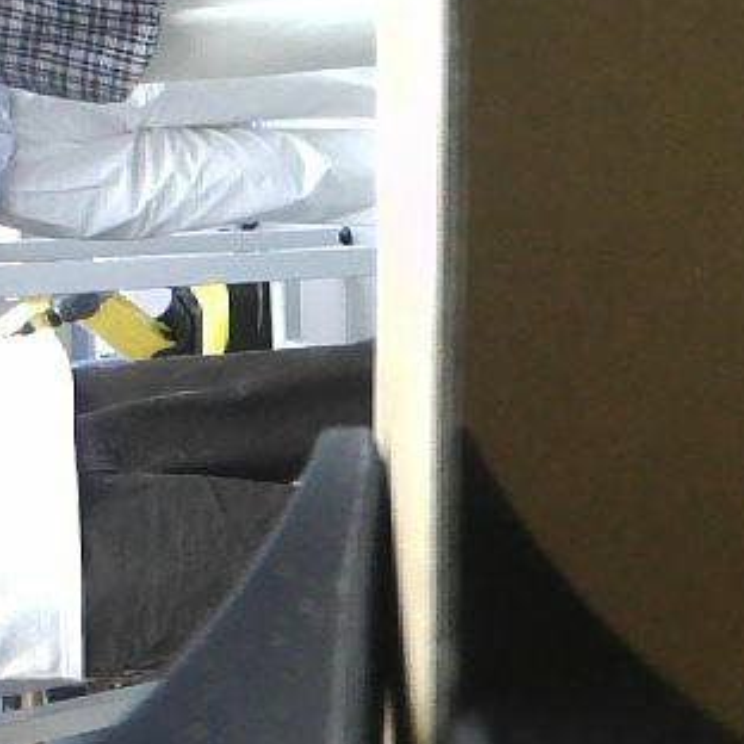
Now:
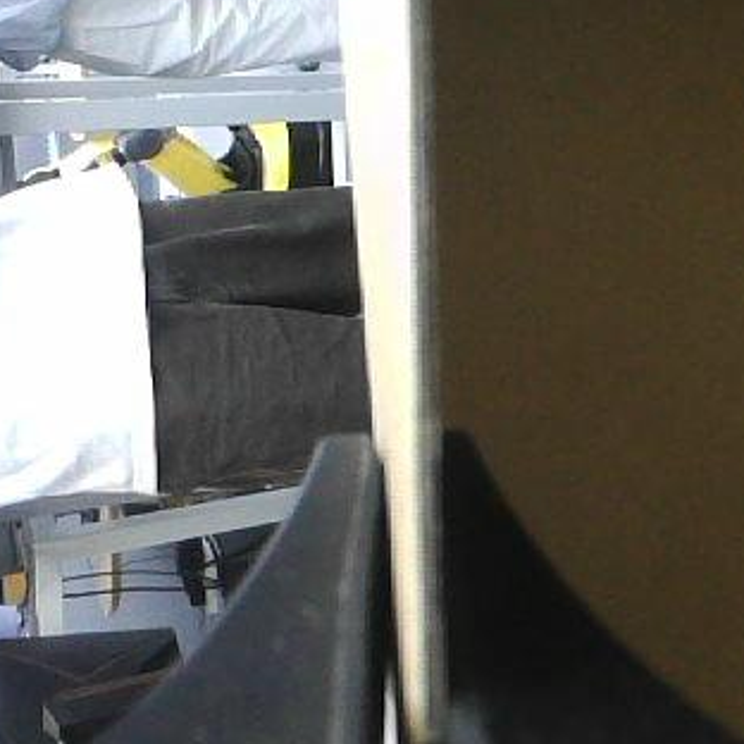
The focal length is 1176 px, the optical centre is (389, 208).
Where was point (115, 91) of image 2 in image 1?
[52, 254]
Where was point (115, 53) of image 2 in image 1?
[53, 216]
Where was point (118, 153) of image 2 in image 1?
[53, 314]
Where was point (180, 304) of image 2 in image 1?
[111, 474]
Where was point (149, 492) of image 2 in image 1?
[75, 677]
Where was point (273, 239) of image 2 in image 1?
[209, 405]
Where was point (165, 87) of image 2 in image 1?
[103, 249]
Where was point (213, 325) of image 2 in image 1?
[145, 496]
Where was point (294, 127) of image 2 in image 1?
[233, 289]
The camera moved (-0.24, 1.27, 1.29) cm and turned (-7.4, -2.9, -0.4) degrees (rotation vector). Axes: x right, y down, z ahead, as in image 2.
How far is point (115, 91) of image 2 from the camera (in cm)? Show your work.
Same point in image 1: (52, 254)
Lens distortion: small
Corrected for the turn = (52, 254) rotated by (7.4, 2.9, 0.4) degrees = (115, 100)
Shift in y = 100 - 91 = 9 px, too small to triangulate
Estimated depth ≈ 160.7 cm
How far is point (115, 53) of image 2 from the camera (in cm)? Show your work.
Same point in image 1: (53, 216)
Lens distortion: small
Corrected for the turn = (53, 216) rotated by (7.4, 2.9, 0.4) degrees = (115, 62)
Shift in y = 62 - 53 = 9 px, too small to triangulate
Estimated depth ≈ 164.8 cm
